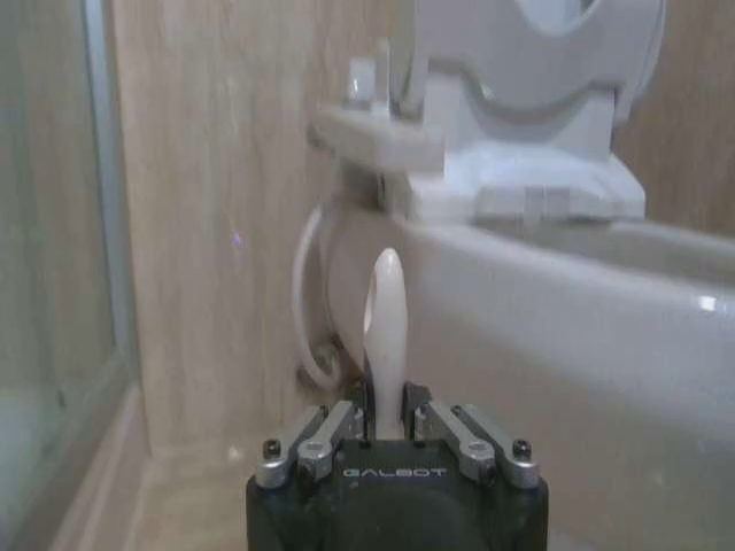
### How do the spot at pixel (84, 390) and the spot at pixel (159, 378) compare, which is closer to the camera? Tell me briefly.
The spot at pixel (84, 390) is closer.

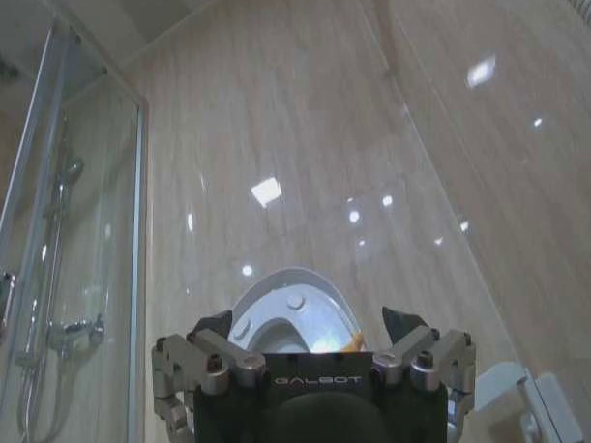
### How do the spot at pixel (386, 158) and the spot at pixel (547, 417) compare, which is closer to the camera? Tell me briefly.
The spot at pixel (547, 417) is closer.

